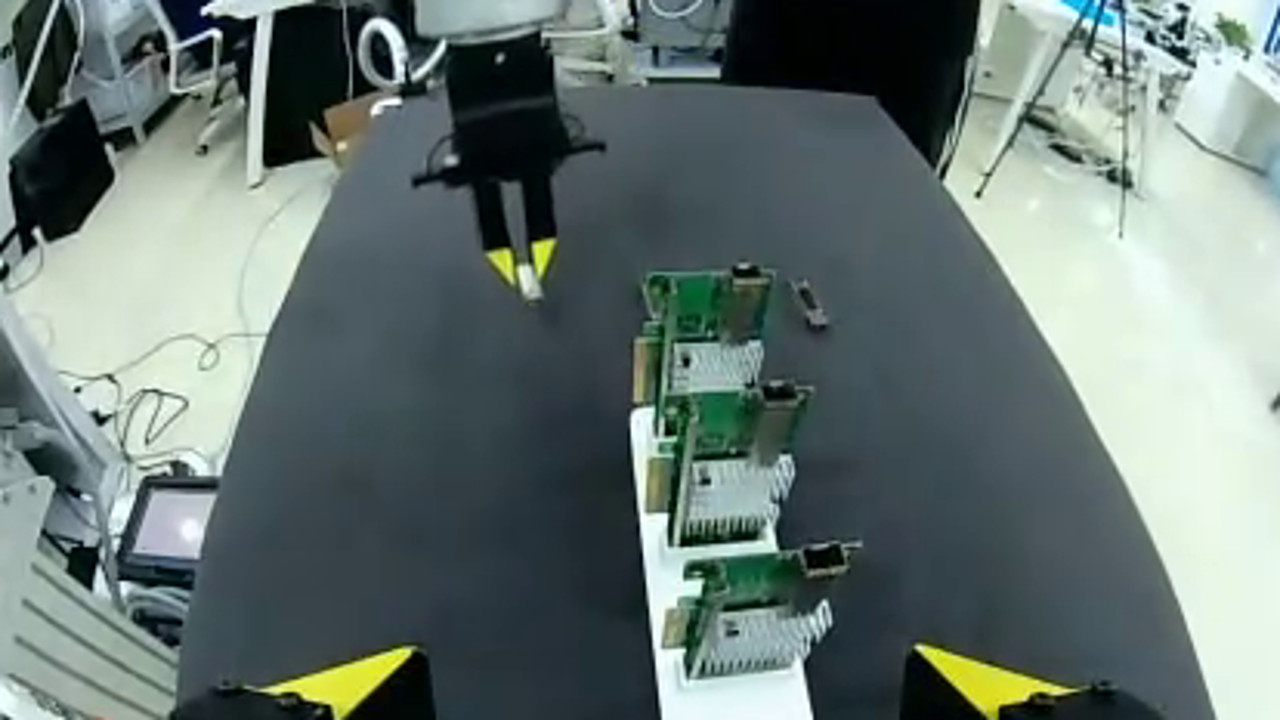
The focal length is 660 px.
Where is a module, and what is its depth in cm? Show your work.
Position in the image: (721, 468)
Opposite edges: (661, 449), (794, 477)
Size in the image = √((794 - 661)² + (477 - 449)²) = 136 px
Actual size ≈ 6.4 cm
Distance = focal length · actual size / size in the image = 660 · 6.4 / 136 = 31.1 cm
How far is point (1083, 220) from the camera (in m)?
2.175
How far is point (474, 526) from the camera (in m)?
0.384
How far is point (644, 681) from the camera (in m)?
0.334
